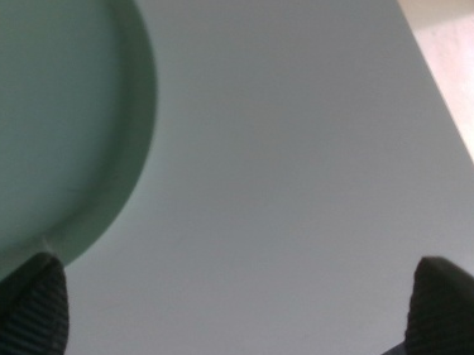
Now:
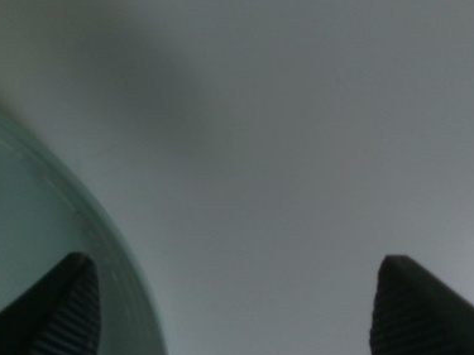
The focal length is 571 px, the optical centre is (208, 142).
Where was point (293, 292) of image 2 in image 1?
[232, 75]
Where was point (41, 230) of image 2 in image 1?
[83, 34]
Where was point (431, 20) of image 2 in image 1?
out of view
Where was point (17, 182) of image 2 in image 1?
[69, 4]
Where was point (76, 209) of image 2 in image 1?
[103, 20]
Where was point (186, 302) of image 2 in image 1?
[168, 81]
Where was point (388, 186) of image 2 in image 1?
[282, 7]
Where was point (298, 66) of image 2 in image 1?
out of view
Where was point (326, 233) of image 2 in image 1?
[249, 36]
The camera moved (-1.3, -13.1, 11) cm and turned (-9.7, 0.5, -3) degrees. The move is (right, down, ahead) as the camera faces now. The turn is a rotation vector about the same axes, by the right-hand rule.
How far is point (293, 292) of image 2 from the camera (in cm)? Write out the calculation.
Match in image 1: (232, 75)
Lens distortion: small
Corrected for the turn = (232, 75) rotated by (9.7, -0.5, 3) degrees = (234, -25)
Parallax in y = -25 - 292 = -317 px
Pixels from centre = -25 - 142 = -167 px
Depth = (focal length * move down - pixels from centre * move ahead) / parallax = (571 * (-13.1) - (-167) * 11) / (-317) = (-7480.1 - (-1837)) / (-317) = -5643.1 / (-317) = 17.8 cm
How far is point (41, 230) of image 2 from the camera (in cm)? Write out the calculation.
Match in image 1: (83, 34)
Lens distortion: small
Corrected for the turn = (83, 34) rotated by (9.7, -0.5, 3) degrees = (80, -78)
Parallax in y = -78 - 230 = -308 px
Pixels from centre = -78 - 142 = -220 px
Depth = (focal length * move down - pixels from centre * move ahead) / parallax = (571 * (-13.1) - (-220) * 11) / (-308) = (-7480.1 - (-2420)) / (-308) = -5060.1 / (-308) = 16.4 cm
